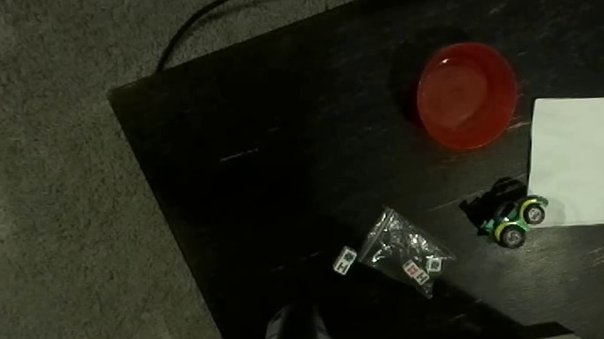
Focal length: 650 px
1. What gripper opening do I need for the red bowl at (468, 84)?
Side to side, the width of the red bowl at (468, 84) is about 11.9 cm.
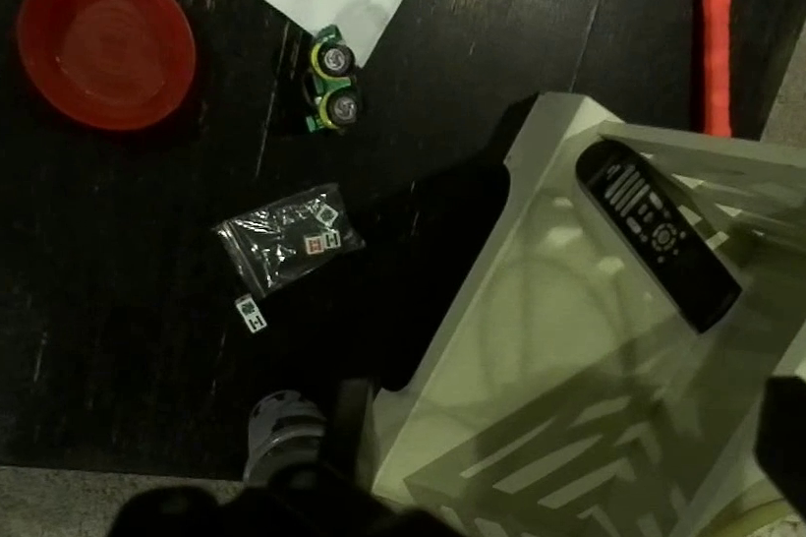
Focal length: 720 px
2. What gripper opening do I need for the black remote at (614, 170)?
Side to side, the width of the black remote at (614, 170) is about 5.7 cm.
